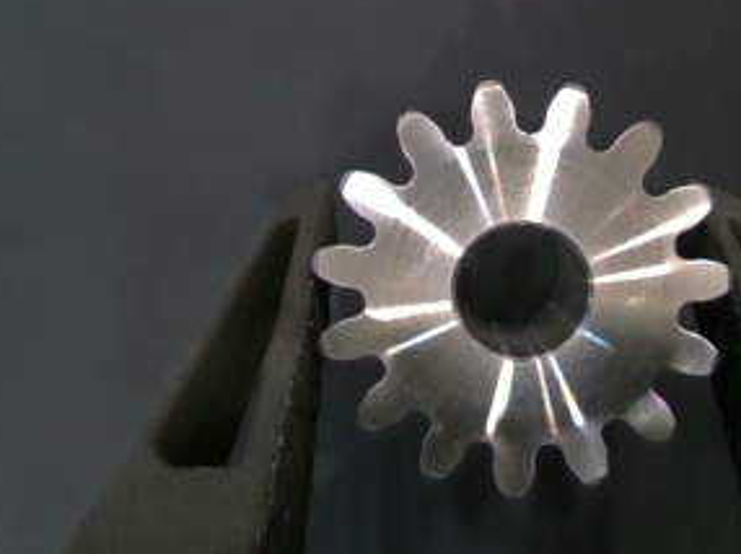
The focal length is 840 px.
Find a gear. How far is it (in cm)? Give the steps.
Location: (506, 335)
Edges: (486, 83), (548, 443)
Size in the image = √((548 − 486)² + (443 − 83)²) = 365 px
Physical size ≈ 4.2 cm
Depth = focal length × physical size ÷ size in the image = 840 × 4.2 ÷ 365 = 9.7 cm
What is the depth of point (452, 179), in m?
0.099
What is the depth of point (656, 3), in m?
0.164
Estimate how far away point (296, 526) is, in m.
0.084
